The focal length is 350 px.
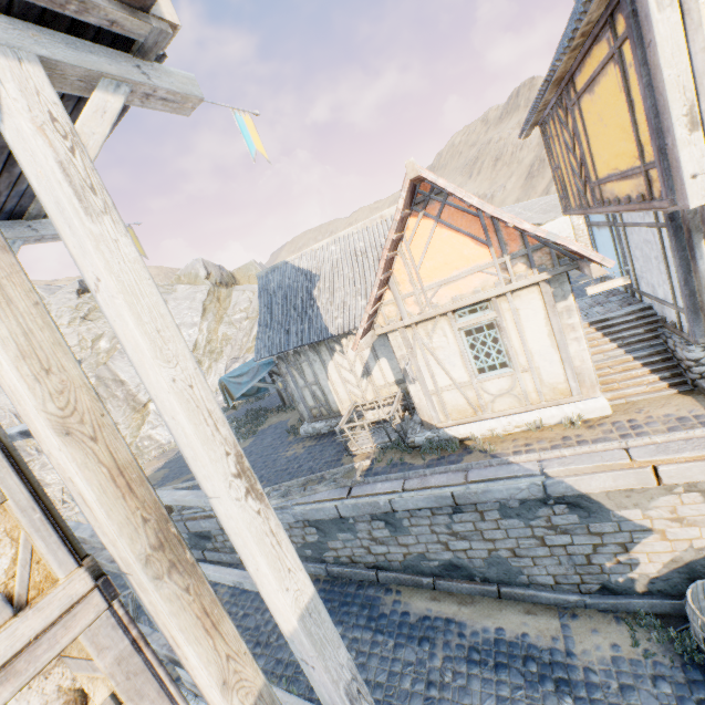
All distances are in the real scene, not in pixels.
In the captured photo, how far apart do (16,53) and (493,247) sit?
7.23 m

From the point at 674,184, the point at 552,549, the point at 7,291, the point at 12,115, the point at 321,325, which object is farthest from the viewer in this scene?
the point at 321,325

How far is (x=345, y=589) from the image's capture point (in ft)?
29.7

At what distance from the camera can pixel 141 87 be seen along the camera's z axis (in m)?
2.56

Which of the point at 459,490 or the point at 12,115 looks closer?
the point at 12,115

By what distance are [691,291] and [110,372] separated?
1470 inches

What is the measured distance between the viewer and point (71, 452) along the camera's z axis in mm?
1733

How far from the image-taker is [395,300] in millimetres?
8335

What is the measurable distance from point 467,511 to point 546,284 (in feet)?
16.7

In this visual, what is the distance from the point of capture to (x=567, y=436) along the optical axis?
7.63m

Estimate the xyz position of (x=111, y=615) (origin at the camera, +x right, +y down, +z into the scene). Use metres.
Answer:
(-1.26, 1.37, 1.85)

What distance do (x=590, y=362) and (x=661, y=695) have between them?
18.7ft

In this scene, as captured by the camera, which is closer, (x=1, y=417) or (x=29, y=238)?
(x=29, y=238)

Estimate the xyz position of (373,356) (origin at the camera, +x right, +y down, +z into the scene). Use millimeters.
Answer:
(697, 140, 11885)

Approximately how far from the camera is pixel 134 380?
1223 inches

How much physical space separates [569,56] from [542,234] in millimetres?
3224

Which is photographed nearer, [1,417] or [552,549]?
[552,549]

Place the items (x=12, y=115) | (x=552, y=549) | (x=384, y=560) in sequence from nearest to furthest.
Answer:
1. (x=12, y=115)
2. (x=552, y=549)
3. (x=384, y=560)

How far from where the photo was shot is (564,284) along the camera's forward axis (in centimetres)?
734

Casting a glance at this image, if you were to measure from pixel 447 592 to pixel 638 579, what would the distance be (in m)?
3.82

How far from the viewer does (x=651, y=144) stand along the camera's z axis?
514 centimetres

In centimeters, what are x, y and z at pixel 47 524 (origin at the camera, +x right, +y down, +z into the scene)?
(-149, 83, 172)

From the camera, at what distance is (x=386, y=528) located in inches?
334
